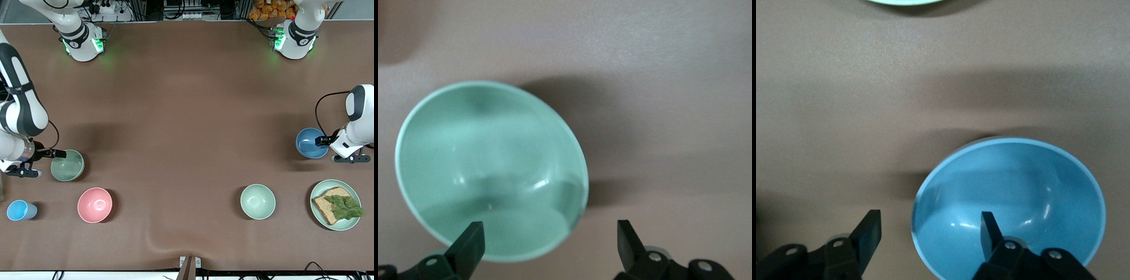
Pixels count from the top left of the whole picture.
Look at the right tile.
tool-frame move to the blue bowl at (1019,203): Right by 7.7cm, then up by 0.3cm, then forward by 4.0cm
